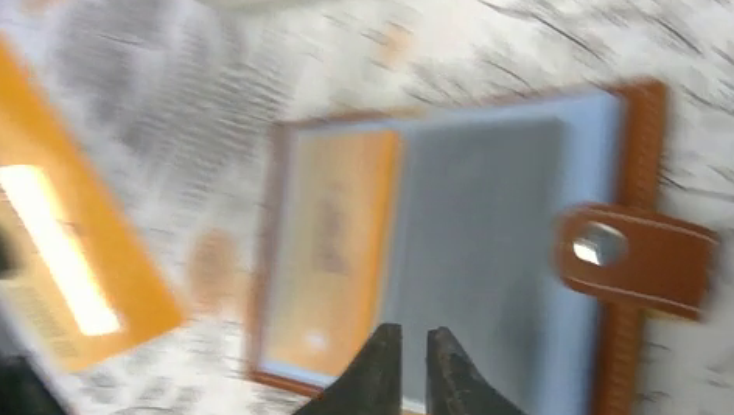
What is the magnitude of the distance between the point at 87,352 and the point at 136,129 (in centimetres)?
22.2

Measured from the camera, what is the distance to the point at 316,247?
244 mm

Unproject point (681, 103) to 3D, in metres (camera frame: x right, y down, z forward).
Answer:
(0.082, -0.027, 0.172)

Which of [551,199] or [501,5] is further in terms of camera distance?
[501,5]

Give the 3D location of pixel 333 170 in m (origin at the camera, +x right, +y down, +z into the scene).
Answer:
(-0.012, -0.013, 0.246)

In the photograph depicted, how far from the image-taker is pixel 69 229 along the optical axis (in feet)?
0.595

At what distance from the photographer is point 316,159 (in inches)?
10.04

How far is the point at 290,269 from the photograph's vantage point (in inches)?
9.94

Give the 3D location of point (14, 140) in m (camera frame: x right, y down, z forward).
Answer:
(-0.088, -0.016, 0.177)

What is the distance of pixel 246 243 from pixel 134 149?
0.418ft

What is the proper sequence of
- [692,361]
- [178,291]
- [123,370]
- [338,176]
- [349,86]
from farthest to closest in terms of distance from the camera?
[123,370], [178,291], [349,86], [338,176], [692,361]

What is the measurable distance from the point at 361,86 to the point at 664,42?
0.384 feet

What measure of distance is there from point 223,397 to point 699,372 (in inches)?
7.67

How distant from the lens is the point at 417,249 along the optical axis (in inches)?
8.23

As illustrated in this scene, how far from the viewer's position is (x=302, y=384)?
9.38 inches

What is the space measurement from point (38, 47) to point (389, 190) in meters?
0.415

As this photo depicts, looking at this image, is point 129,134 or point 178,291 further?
point 129,134

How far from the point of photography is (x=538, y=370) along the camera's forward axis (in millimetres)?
170

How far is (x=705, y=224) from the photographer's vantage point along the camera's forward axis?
6.33 inches

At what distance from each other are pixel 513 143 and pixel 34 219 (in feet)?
0.431

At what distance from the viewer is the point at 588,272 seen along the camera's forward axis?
15.2 cm

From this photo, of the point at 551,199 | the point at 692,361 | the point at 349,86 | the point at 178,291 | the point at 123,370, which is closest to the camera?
the point at 692,361

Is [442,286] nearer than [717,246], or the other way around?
[717,246]
